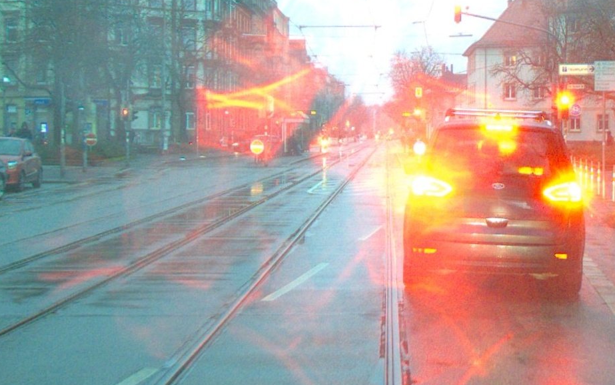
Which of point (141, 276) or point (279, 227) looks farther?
point (279, 227)

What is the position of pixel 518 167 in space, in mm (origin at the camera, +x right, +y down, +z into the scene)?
(2013, -220, 10187)

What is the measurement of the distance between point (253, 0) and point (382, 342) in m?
45.2

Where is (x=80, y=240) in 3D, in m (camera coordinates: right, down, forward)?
(-3.33, 0.67, 16.58)

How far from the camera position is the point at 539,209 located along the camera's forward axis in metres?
10.2

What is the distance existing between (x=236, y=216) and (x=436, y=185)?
140 ft

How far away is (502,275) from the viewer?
10153 mm

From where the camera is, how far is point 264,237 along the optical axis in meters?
52.9

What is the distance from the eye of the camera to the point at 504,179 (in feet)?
33.3

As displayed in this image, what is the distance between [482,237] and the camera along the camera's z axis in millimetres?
10125

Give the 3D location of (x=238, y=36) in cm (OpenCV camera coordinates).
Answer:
(-327, -714, 5237)

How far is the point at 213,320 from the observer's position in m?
9.31

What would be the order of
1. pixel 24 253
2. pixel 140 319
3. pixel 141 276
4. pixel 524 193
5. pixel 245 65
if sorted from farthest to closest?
pixel 245 65 > pixel 24 253 > pixel 141 276 > pixel 524 193 > pixel 140 319

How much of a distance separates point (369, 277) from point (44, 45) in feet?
186

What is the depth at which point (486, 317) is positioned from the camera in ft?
33.3

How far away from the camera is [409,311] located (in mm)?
9995

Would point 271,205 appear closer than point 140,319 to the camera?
No

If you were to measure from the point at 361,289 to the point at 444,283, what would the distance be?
862 millimetres

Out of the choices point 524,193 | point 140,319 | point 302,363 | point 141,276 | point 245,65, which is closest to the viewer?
point 302,363

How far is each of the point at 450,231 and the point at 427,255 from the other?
0.31 metres

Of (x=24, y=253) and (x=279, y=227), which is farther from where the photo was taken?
(x=279, y=227)

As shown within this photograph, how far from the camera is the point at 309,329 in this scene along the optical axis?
892 cm

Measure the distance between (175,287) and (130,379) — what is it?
4547 millimetres
